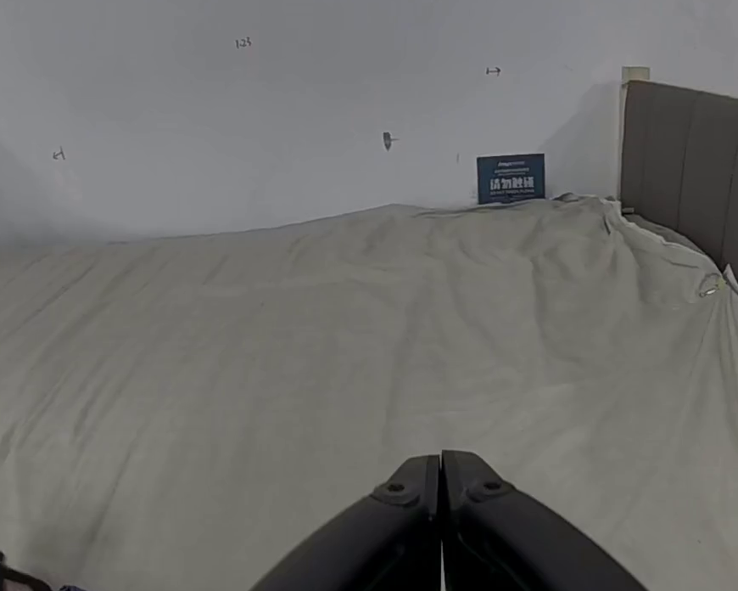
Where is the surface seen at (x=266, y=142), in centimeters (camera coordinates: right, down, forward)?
(-27.0, -38.5, 118.5)

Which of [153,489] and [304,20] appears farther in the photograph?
[304,20]

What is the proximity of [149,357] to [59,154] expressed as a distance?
37.03 inches

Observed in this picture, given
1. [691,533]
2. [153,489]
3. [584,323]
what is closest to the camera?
[691,533]

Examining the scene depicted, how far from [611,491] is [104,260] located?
3.914 ft

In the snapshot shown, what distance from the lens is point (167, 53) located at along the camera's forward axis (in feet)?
3.577

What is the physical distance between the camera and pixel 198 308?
2.716 ft

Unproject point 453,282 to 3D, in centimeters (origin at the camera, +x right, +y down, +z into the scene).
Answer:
(13.9, -2.1, 78.6)

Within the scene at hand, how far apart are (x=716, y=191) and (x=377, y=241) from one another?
2.174 ft

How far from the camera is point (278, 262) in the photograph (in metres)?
0.971

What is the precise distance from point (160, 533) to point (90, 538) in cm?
8.5

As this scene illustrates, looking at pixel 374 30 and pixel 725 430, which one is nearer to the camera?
pixel 725 430

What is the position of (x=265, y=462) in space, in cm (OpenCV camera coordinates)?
(-11.6, 18.1, 50.4)

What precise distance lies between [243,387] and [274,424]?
0.298ft

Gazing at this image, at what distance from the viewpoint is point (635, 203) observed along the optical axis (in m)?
0.943

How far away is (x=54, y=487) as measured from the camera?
47.7cm

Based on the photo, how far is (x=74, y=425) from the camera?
1.865 ft

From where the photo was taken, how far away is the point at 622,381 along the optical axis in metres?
0.505

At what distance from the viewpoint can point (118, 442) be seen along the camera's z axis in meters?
0.541

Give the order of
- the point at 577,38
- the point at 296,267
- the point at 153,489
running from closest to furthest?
the point at 153,489
the point at 296,267
the point at 577,38

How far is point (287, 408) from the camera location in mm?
573

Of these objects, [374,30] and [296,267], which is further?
[374,30]

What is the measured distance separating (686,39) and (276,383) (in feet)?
4.188
